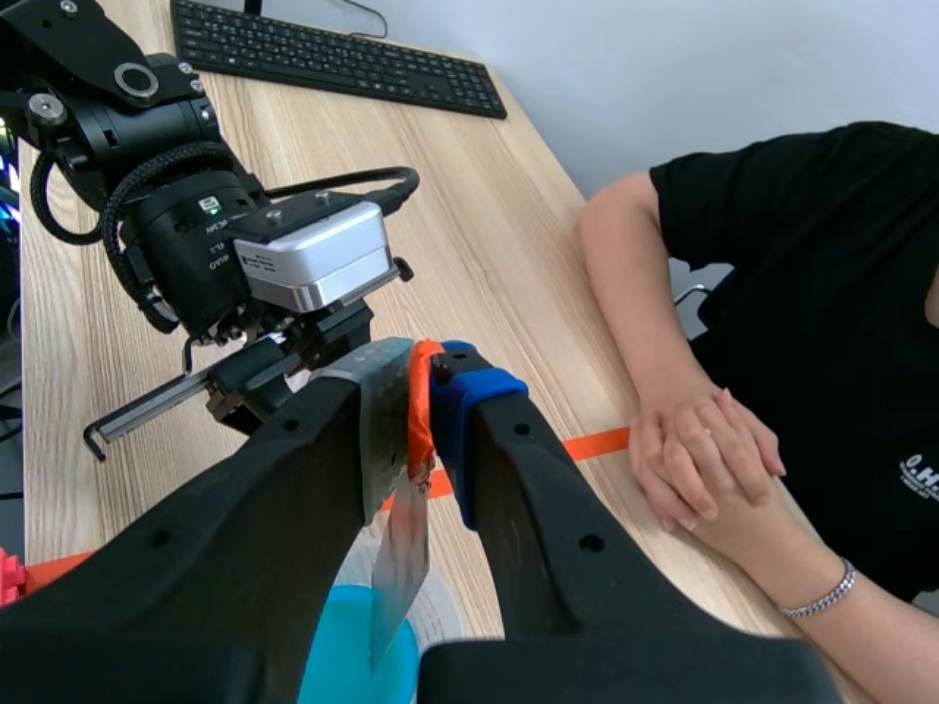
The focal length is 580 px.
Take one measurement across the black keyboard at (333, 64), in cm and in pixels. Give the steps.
Real size ≈ 41.1 cm
Edges: (173, 30), (500, 100)
Apparent size = sqrt((500 - 173)^2 + (100 - 30)^2) = 334 px
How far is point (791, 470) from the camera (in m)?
0.612
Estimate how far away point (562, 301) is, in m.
0.610
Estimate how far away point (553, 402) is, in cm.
51.6
